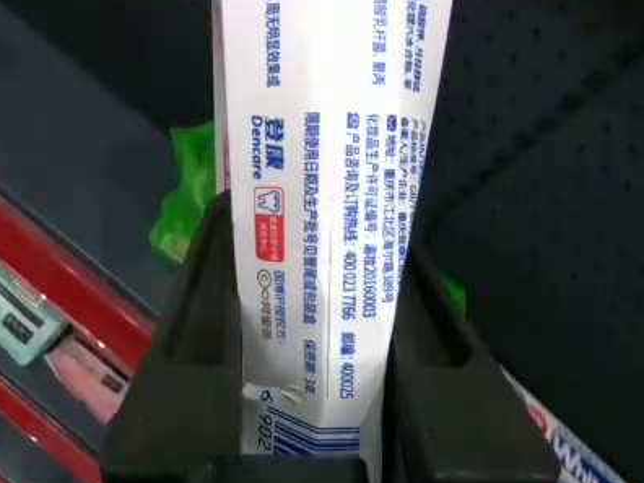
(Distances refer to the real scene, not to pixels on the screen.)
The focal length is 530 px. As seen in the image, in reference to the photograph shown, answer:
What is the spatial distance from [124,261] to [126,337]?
5.2cm

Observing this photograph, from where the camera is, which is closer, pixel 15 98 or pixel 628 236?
pixel 15 98

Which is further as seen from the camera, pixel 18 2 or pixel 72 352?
pixel 72 352

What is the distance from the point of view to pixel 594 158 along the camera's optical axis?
1.574 ft

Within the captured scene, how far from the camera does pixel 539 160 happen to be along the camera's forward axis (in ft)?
1.64

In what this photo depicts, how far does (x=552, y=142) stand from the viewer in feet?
1.59

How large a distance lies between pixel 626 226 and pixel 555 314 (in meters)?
0.12

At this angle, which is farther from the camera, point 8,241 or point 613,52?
point 613,52

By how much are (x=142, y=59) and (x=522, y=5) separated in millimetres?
318

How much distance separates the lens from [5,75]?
382mm

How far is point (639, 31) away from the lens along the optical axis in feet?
1.36

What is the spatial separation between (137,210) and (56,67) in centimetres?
14.7

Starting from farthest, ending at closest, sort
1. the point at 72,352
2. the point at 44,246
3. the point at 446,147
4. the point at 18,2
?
the point at 72,352 > the point at 446,147 > the point at 18,2 > the point at 44,246

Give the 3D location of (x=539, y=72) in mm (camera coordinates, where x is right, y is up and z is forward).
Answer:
(173, 137, 457)

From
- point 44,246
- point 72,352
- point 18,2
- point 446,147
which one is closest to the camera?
point 44,246

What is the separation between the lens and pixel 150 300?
352 mm

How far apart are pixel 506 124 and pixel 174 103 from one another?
0.29 metres

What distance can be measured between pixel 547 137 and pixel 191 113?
30.8 centimetres

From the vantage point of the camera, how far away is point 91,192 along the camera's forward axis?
0.37m

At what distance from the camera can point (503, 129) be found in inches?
19.53

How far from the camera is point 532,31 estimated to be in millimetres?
441

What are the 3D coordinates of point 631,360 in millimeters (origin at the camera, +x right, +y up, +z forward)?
(304, -118, 585)

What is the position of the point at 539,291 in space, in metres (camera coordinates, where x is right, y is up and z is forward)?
(0.215, -0.051, 0.578)
